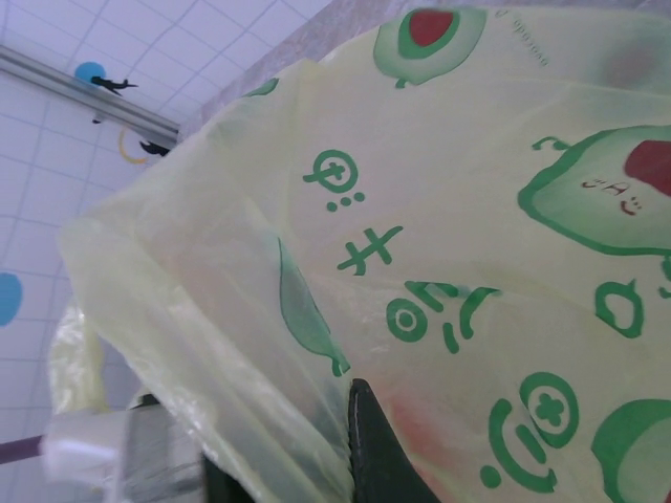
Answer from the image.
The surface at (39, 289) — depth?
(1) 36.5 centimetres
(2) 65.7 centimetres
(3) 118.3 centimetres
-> 2
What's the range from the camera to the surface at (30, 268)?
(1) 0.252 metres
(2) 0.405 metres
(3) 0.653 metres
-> 3
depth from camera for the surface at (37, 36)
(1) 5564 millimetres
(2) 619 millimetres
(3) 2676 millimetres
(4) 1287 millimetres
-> 2
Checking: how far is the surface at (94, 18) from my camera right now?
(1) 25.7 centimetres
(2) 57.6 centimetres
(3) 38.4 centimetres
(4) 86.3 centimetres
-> 2
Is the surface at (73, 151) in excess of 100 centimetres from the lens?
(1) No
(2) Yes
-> 1
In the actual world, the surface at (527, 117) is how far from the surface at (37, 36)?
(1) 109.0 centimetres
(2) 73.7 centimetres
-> 2
